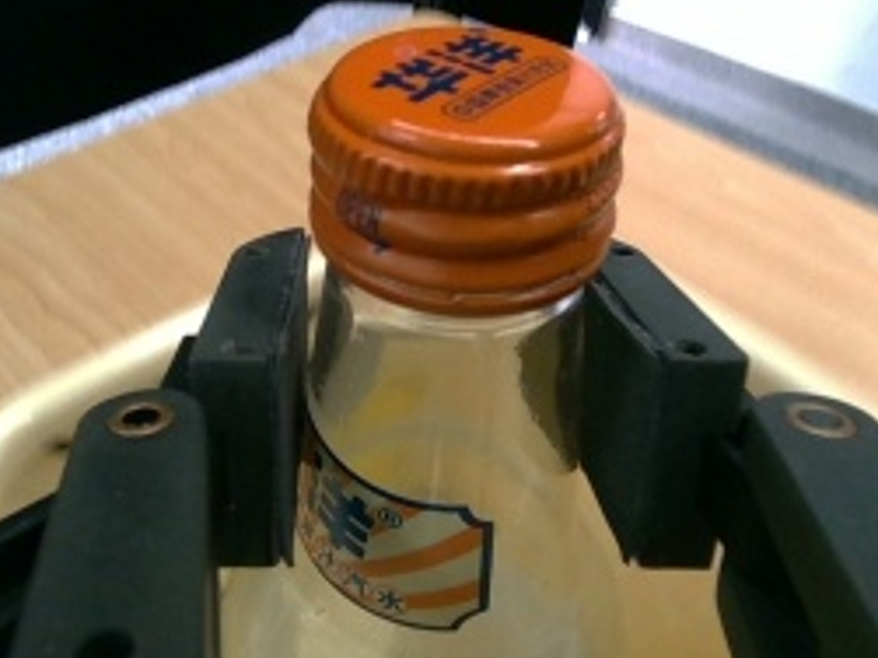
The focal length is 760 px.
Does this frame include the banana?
No.
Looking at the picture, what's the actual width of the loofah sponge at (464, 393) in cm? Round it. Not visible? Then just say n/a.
n/a
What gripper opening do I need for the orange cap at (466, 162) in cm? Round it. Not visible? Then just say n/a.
3 cm.
